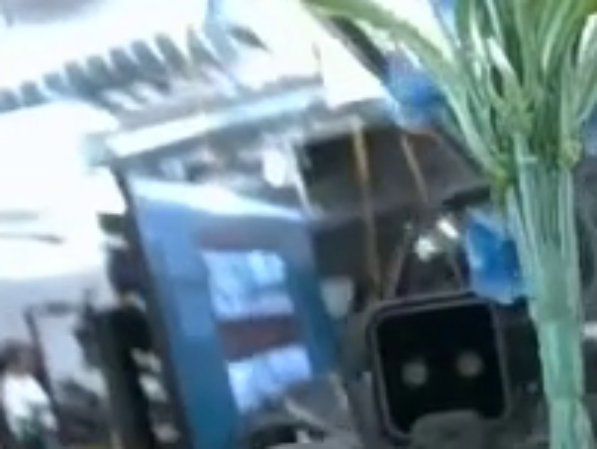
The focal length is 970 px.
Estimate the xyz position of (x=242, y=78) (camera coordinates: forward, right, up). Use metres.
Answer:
(5.000, -0.243, 0.698)

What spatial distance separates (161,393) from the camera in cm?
133.3

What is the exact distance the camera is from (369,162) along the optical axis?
16.196 ft

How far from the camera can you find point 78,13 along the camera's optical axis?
15.494 ft

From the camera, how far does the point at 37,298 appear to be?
5.078 m

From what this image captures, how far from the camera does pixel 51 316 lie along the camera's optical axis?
5099 mm

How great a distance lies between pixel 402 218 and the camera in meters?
4.890

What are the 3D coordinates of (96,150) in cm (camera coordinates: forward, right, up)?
(514.3, -95.8, 34.6)

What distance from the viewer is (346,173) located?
16.222 ft

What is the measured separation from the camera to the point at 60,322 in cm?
510.4

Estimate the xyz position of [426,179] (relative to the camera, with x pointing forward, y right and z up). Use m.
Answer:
(4.901, 0.657, 0.222)

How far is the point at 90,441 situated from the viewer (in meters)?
4.914
